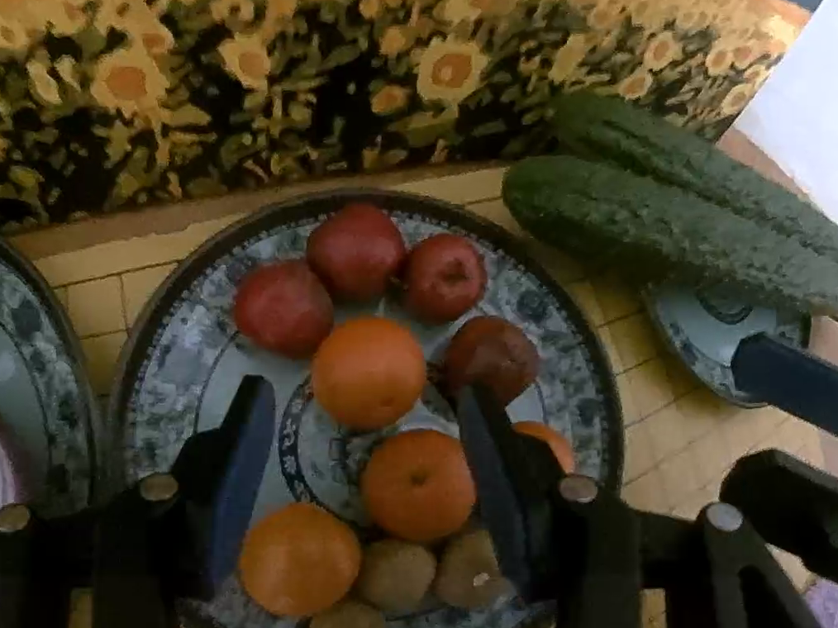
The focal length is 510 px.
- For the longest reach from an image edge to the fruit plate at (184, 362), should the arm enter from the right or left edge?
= right
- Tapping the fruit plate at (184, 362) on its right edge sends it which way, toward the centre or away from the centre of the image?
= away from the centre
